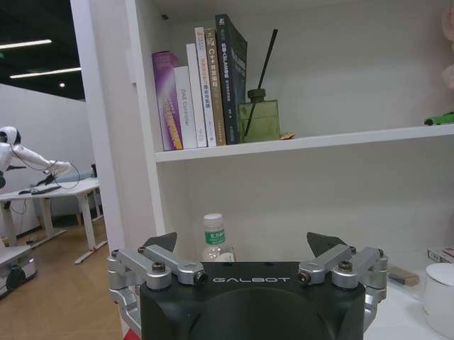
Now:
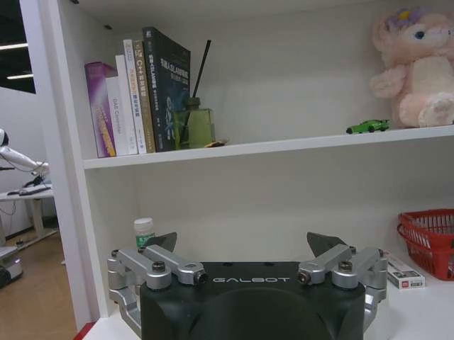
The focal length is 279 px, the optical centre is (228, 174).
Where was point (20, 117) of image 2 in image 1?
[28, 116]
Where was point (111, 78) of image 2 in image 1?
[179, 68]
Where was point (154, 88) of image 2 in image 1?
[226, 78]
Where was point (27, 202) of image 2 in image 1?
[35, 202]
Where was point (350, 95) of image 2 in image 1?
[411, 88]
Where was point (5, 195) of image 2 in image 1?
[16, 194]
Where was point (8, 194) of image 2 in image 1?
[19, 193]
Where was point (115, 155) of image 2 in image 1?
[182, 148]
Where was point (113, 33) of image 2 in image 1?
[169, 24]
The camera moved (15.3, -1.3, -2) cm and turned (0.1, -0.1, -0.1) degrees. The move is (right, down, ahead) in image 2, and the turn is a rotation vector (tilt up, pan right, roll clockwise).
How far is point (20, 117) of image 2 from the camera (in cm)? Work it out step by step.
Same point in image 1: (28, 116)
Lens distortion: small
Corrected for the turn = (28, 116) rotated by (-0.1, 0.1, 0.1) degrees = (29, 116)
Disparity in x = 29 − 20 = 9 px, too small to triangulate
Depth ≈ 420.2 cm
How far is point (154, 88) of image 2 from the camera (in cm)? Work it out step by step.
Same point in image 1: (226, 78)
Lens distortion: small
Corrected for the turn = (226, 78) rotated by (-0.1, 0.1, 0.1) degrees = (227, 79)
Disparity in x = 227 − 154 = 73 px
Pixels from centre = 227 − 228 = -1 px
Depth = (focal length × move right − pixels from centre × move ahead) / disparity = (279 × 15.3 − (-1) × (-2)) / 73 = (4268.7 − 2) / 73 = 4266.7 / 73 = 58.4 cm
